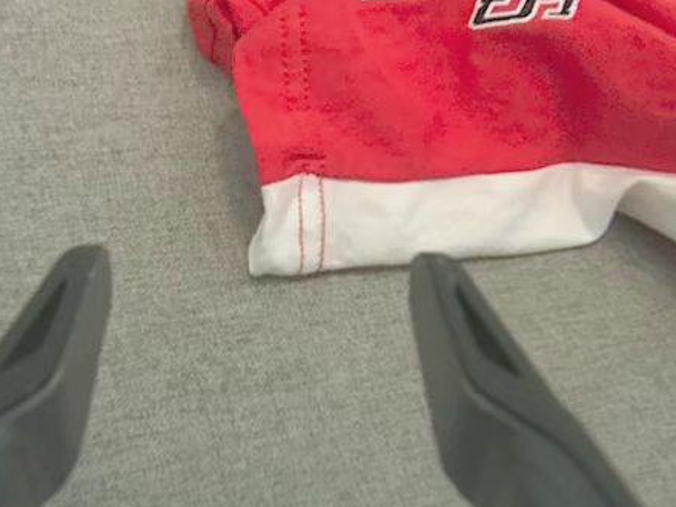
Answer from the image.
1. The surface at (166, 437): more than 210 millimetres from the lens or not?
nope
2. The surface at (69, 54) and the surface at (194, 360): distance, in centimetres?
The surface at (194, 360) lies at a distance from the surface at (69, 54) of about 9.9 centimetres.
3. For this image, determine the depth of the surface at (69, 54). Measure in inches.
Looking through the camera, the surface at (69, 54) is about 8.0 inches away.
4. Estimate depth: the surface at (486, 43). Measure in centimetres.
The distance from the camera to the surface at (486, 43) is 20.2 centimetres.
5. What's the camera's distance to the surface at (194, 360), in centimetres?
Measured from the camera, the surface at (194, 360) is 16.8 centimetres away.
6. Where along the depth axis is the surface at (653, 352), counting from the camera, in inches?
Looking through the camera, the surface at (653, 352) is about 8.3 inches away.
